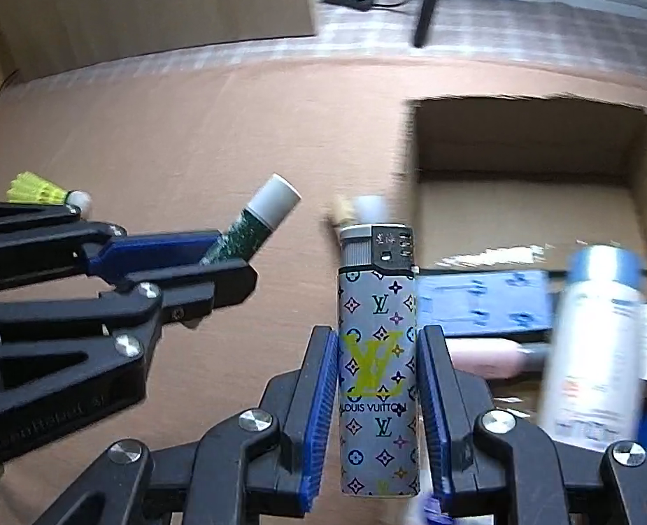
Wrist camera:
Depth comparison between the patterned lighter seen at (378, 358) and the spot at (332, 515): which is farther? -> spot at (332, 515)
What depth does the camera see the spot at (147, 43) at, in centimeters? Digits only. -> 46.3
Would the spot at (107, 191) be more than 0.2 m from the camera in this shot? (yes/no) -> Yes.
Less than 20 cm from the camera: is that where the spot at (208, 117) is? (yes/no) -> No.
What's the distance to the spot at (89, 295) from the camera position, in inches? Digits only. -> 11.9
